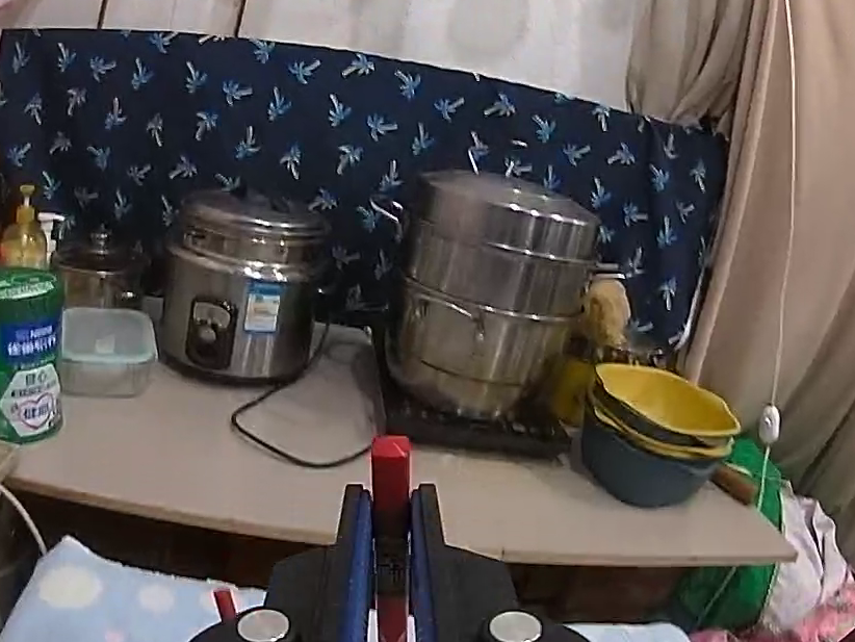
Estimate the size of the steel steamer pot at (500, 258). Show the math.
Real span ≈ 32.5 cm
Edge pixels: (448, 407), (519, 181)
Span in the image = √((519 - 448)² + (407 - 181)²) = 237 px
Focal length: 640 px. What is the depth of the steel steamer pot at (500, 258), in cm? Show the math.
Distance = focal length × real span / span in the image = 640 × 32.5 / 237 = 87.8 cm
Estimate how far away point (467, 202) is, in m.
0.812
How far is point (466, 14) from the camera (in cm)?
114.2
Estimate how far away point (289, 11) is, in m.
1.106
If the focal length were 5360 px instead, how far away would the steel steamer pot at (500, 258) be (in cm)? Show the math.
Distance = focal length × real span / span in the image = 5360 × 32.5 / 237 = 735.0 cm
